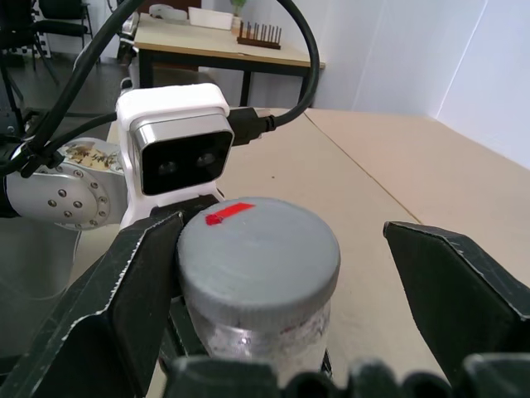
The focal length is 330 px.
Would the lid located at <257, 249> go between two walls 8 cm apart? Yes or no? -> yes
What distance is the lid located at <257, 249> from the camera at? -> About 0.089 m from the camera.
